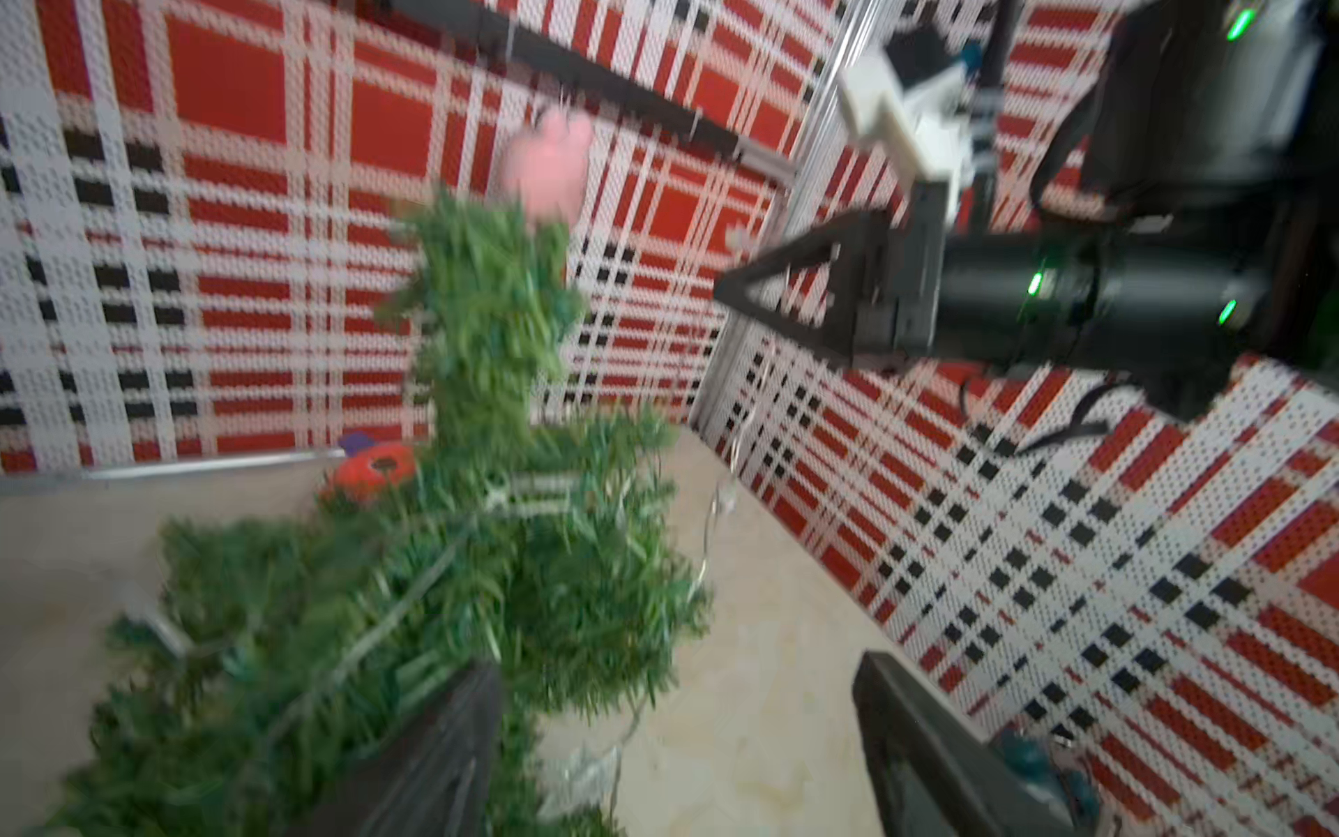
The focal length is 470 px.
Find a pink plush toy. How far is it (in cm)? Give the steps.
Position in the image: (546, 164)
Endpoints: (502, 158), (587, 172)
Size in pixels = sqrt((587 - 502)^2 + (172 - 158)^2) = 86 px
Real size ≈ 8.4 cm
Depth = focal length * real size / size in pixels = 470 * 8.4 / 86 = 45.9 cm
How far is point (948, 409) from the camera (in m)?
0.63
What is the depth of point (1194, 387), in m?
0.18
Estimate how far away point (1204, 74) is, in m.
0.15
